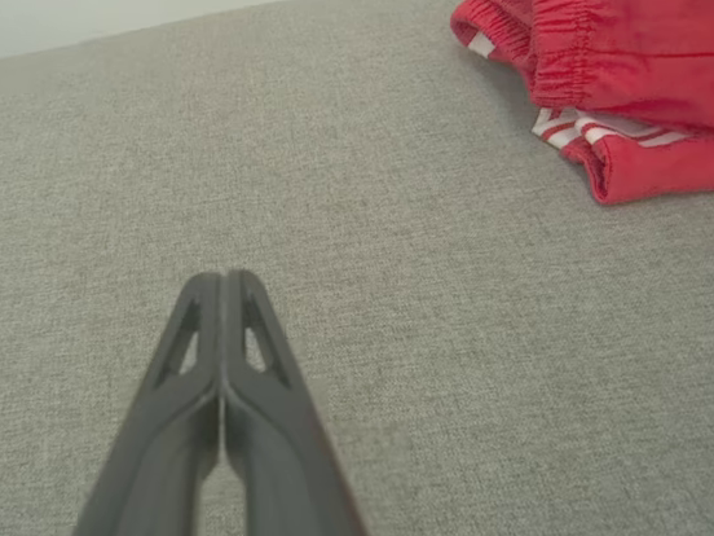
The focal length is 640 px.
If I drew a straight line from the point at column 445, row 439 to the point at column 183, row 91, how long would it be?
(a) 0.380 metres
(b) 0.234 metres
b
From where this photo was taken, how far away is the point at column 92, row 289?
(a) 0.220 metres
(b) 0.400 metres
a
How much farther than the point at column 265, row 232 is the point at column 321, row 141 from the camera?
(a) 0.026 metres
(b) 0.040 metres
b
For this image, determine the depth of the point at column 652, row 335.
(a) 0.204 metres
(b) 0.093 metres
a
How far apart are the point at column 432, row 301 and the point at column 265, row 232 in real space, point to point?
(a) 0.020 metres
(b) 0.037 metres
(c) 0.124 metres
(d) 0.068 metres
d
